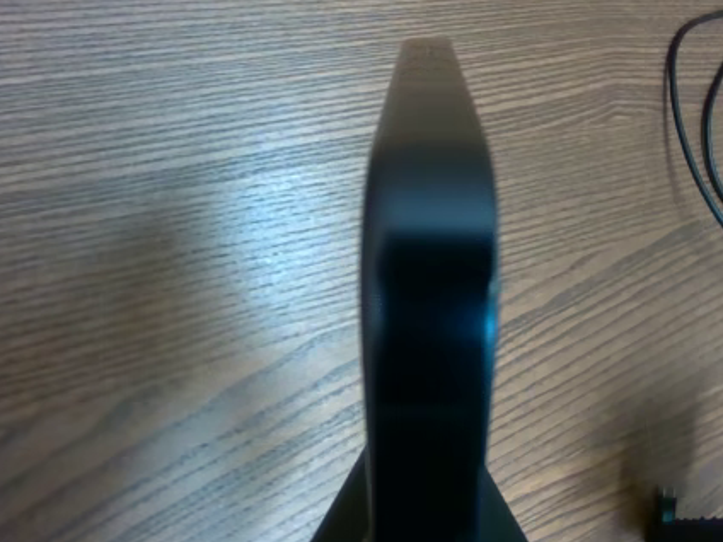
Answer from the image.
Of point (335, 404) and point (631, 222), the one farther from the camera is point (631, 222).
The real-world distance between point (290, 326) and point (631, 222) is approximately 22.9 cm.
In the depth comparison of point (387, 55) and point (703, 370), the closer one is point (387, 55).
In camera coordinates, point (2, 111) has a depth of 24.1 cm.
Straight-line distance, point (387, 55) to point (2, 111): 17.3 cm.
The Euclidean distance from point (335, 404) to point (703, 370) measures 26.8 cm.
